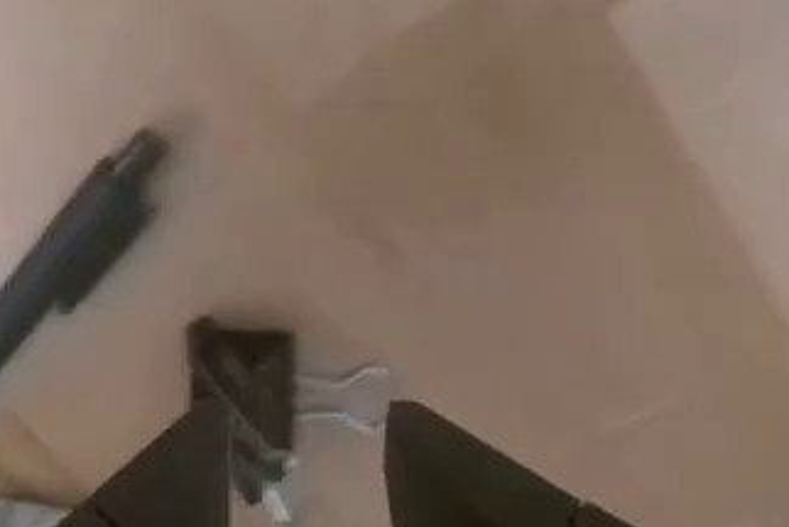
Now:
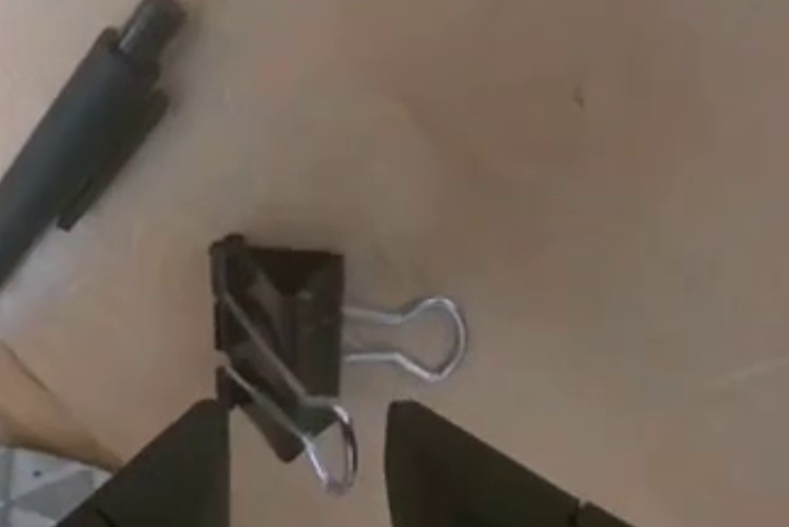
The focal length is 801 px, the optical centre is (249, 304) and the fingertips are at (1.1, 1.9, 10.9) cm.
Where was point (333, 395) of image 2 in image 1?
[288, 449]
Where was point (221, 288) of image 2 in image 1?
[196, 360]
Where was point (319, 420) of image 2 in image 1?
[277, 471]
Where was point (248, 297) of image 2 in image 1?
[218, 368]
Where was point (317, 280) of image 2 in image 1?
[273, 355]
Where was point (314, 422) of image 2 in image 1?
[274, 472]
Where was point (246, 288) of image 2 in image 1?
[216, 360]
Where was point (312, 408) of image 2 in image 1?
[272, 459]
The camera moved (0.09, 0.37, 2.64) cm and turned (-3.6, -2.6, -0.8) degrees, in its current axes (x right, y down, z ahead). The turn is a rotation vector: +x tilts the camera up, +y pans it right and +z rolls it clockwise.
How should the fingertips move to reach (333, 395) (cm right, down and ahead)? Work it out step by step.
In image 1: (288, 449)
Lens distortion: small
With the camera's turn undone = (288, 449) rotated by (3.6, 2.6, 0.8) degrees = (322, 399)
Disparity in x = 322 − 333 = -11 px
Pixels from centre = 322 − 249 = 73 px
Depth = (focal length × move right − pixels from centre × move ahead) / disparity = (801 × 0.09 − 73 × 2.64) / (-11) = (72.09 − 192.72) / (-11) = -120.63 / (-11) = 11.0 cm
Right of the camera = (x − centre x) × depth / focal length = (333 − 249) × 11.0 / 801 = 1.2 cm
Down from the camera = (y − centre y) × depth / focal length = (395 − 304) × 11.0 / 801 = 1.2 cm
Offset = (right, down, depth) − fingertips = (1.2, 1.2, 11.0) − (1.1, 1.9, 10.9) = (0.1, -0.7, 0.1) cm
Between the fingers? yes
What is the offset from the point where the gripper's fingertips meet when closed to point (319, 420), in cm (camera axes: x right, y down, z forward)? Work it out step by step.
In image 1: (277, 471)
Lens distortion: small
With the camera's turn undone = (277, 471) rotated by (3.6, 2.6, 0.8) degrees = (311, 420)
Disparity in x = 311 − 319 = -8 px, too small to triangulate
Depth by eye ≈ 12.1 cm
Right of the camera = (x − centre x) × depth / focal length = (319 − 249) × 12.1 / 801 = 1.1 cm
Down from the camera = (y − centre y) × depth / focal length = (420 − 304) × 12.1 / 801 = 1.8 cm
Offset = (right, down, depth) − fingertips = (1.1, 1.8, 12.1) − (1.1, 1.9, 10.9) = (0.0, -0.1, 1.2) cm
Between the fingers? maybe
